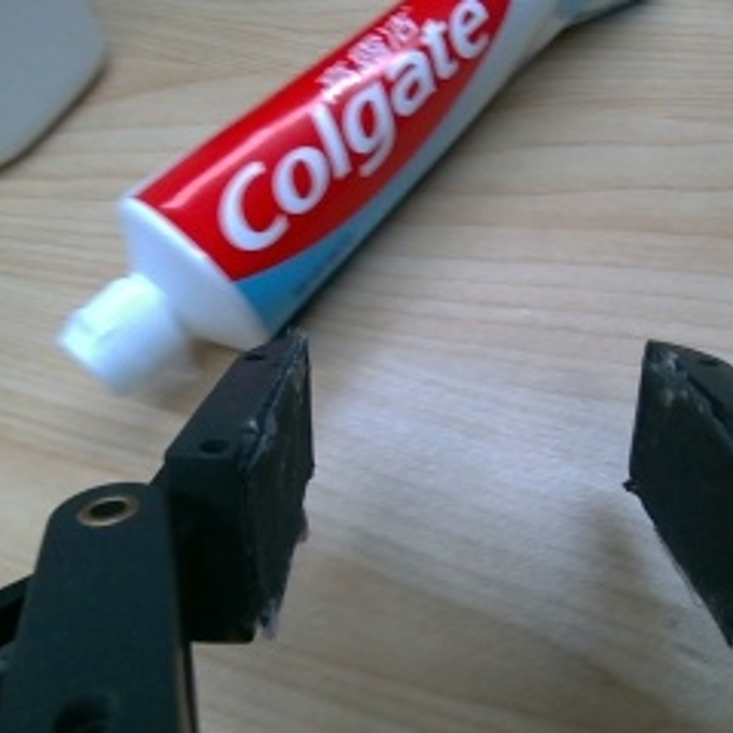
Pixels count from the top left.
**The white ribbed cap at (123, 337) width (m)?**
approx. 0.017 meters

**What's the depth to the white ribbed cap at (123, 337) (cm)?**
approx. 11.6 centimeters

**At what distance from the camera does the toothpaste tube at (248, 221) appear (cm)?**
approx. 11.5 centimeters

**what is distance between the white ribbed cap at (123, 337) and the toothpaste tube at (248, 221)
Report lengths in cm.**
approx. 3.0 centimeters

